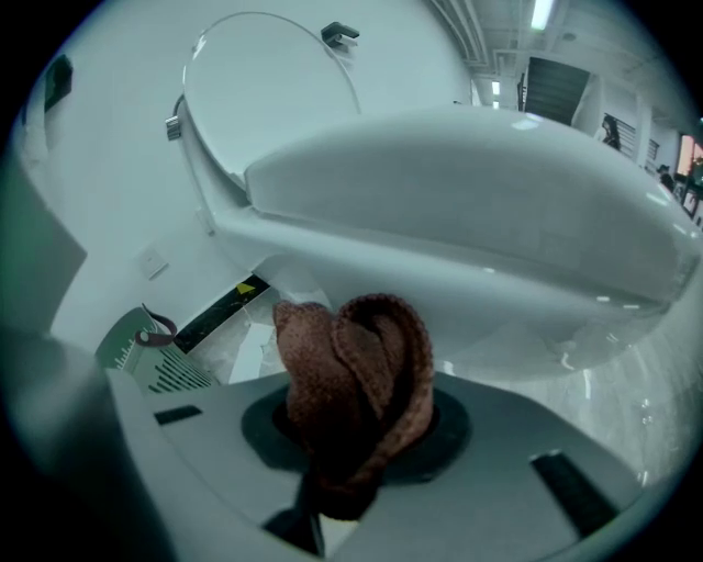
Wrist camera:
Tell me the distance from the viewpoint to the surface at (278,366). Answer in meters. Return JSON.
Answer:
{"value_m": 0.419}
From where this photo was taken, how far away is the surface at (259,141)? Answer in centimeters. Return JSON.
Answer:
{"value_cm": 18.7}
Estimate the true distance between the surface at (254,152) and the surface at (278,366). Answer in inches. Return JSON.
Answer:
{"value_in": 19.8}
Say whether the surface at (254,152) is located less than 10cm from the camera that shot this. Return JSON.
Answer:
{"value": false}
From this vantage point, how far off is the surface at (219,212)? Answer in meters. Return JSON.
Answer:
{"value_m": 0.187}
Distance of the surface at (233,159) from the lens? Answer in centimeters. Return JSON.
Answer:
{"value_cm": 16.8}
